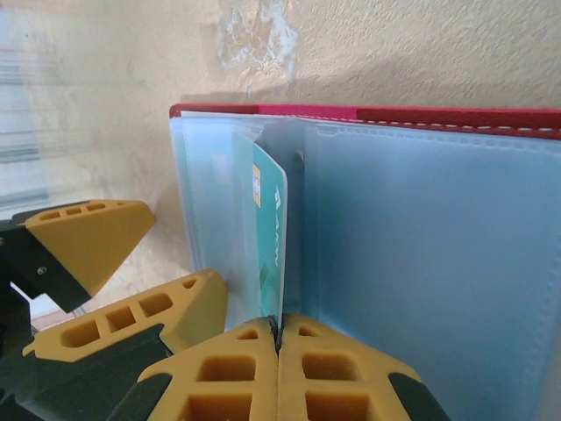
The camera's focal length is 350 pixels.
Answer this for the image: the point at column 354, row 244 closer to the camera than the point at column 60, row 110?
yes
Answer this for the image: the point at column 68, row 65 closer to the camera than the point at column 256, row 89?
no
Answer this for the image: the point at column 54, row 296 closer to the camera than the teal card @ column 270, row 227?
no
How far is the point at column 68, row 65 located from the teal card @ column 270, row 227 in cm? Answer in a sentence.
They're about 28.4 cm apart.
What's the 3D distance the point at column 54, row 296 to the point at column 60, row 110 in cm? Tell me briefly.
Somewhere around 22.8 cm.
Give me the depth of the point at column 256, row 374. Give it in cm. Tell me briefly.
Looks like 6.3 cm.
In this picture, how far from the camera is the point at column 416, row 55 in cm? Tell me briefly.
Roughly 7.6 cm from the viewpoint.
Find the real distance, not the image one, between the point at column 354, row 244 and the point at column 256, row 374. Give it in cm. Answer in a sentence.
I get 4.8 cm.
